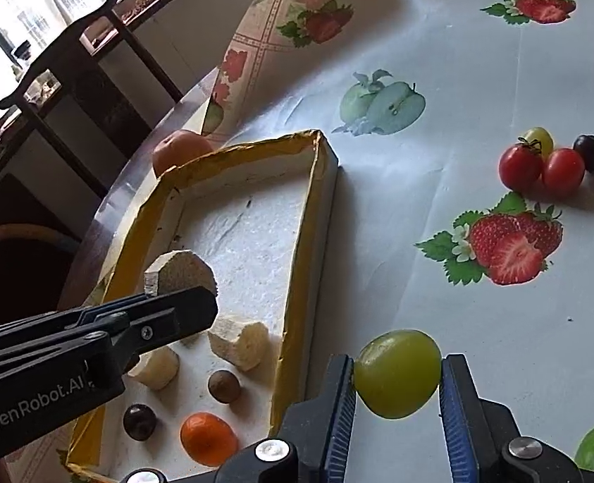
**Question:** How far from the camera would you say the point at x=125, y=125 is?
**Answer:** 1203 mm

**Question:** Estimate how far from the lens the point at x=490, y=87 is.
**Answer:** 326 mm

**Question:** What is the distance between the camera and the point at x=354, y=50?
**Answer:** 438 mm

